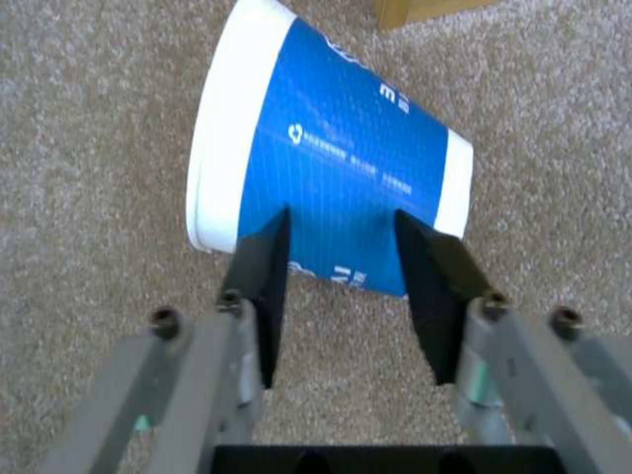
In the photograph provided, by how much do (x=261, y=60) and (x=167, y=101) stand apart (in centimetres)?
10.6

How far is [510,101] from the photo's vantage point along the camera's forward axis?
0.191 meters

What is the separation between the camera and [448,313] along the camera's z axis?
3.51 inches

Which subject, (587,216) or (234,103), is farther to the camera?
(587,216)

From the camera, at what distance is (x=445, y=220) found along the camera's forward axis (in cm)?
13.6

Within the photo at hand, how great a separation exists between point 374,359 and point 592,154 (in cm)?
15.7

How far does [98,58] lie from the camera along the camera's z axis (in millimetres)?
201

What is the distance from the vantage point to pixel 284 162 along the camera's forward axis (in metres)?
0.122

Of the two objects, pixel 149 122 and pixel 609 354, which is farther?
pixel 149 122

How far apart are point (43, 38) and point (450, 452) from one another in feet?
0.910

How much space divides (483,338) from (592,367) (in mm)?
22

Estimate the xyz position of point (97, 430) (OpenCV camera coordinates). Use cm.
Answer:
(-4.0, 2.6, 5.7)

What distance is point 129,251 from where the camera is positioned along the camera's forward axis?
0.187 meters

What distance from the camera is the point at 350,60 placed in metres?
0.139

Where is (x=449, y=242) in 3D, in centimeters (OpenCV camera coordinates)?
(4.4, 0.2, 10.5)

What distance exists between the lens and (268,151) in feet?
0.395

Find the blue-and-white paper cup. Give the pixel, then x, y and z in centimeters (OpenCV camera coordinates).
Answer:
[328,171], at (0.5, -1.9, 12.4)

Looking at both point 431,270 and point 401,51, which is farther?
point 401,51
